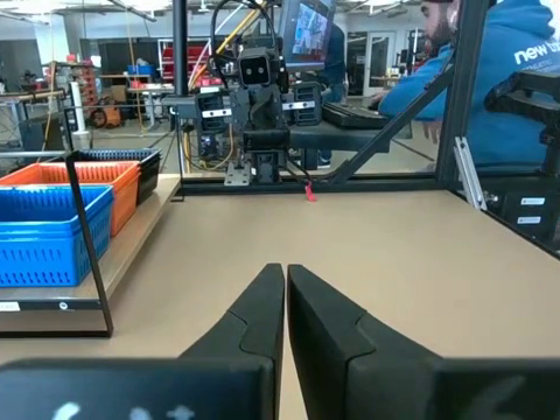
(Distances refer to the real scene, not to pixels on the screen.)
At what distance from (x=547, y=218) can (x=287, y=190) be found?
0.51 meters

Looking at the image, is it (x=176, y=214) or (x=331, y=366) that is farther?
(x=176, y=214)

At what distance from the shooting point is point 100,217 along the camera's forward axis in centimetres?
39.9

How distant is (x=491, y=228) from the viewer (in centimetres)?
61.5

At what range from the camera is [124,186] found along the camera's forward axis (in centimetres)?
47.7

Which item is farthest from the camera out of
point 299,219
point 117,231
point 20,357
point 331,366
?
point 299,219

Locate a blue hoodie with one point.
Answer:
(504, 70)

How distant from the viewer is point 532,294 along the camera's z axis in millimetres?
448

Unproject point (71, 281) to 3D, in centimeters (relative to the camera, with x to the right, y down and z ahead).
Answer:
(-20.8, 7.1, 35.9)

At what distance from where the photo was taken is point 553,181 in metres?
0.74

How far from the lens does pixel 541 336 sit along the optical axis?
15.01 inches

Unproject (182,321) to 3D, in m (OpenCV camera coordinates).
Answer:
(-0.104, 0.119, 0.394)

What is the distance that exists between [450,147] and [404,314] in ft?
1.53

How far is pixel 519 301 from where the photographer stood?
17.09 inches

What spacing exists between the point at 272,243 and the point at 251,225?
0.244 feet

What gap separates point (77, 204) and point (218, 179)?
1.463 ft

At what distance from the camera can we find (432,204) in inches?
27.85

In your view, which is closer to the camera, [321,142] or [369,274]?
[369,274]
